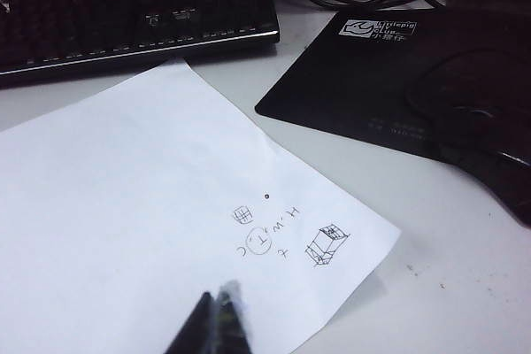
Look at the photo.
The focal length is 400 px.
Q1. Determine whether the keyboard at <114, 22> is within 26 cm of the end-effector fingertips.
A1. no

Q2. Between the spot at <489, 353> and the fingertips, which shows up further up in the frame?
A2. the fingertips

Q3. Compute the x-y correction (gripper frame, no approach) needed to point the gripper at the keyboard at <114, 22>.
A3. left 14.1 cm, down 3.3 cm

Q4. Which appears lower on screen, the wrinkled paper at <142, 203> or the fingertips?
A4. the fingertips

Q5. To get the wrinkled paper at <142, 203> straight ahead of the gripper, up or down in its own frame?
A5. down

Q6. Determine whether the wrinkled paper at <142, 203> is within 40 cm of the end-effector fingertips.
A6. yes

